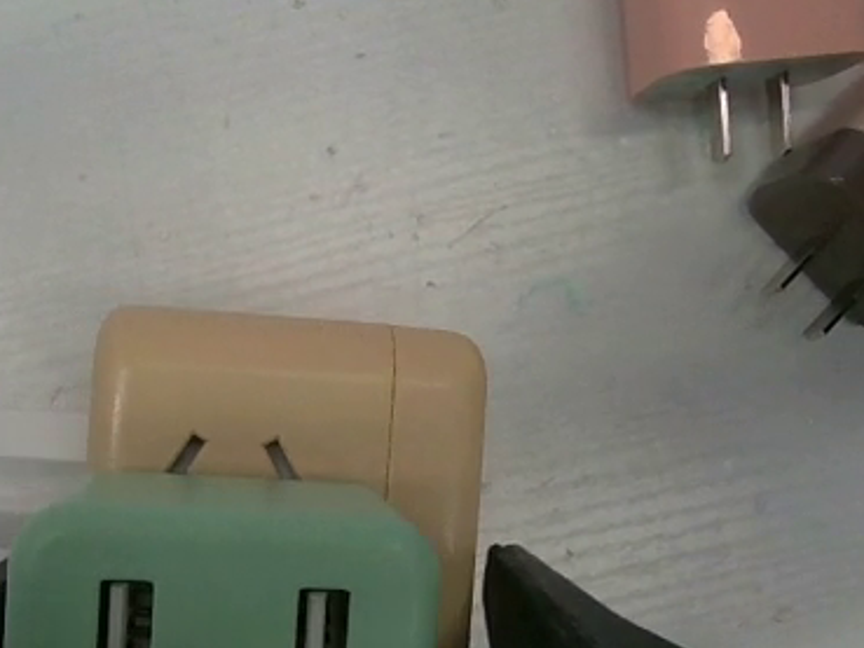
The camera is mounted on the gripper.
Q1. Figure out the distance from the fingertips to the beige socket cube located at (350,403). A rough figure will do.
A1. Something like 0.03 m.

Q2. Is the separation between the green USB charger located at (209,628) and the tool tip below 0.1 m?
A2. yes

